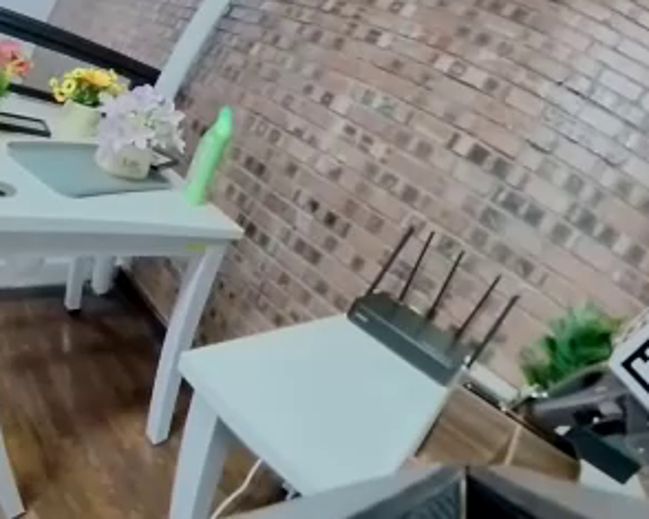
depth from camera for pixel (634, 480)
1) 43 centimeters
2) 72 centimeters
1)
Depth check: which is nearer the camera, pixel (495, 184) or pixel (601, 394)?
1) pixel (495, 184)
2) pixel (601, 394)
2)
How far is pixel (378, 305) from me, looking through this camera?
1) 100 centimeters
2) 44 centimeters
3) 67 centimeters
3)
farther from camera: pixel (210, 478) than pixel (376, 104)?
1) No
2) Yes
1)
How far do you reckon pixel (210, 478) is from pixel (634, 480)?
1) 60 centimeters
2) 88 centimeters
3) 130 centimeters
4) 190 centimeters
2)
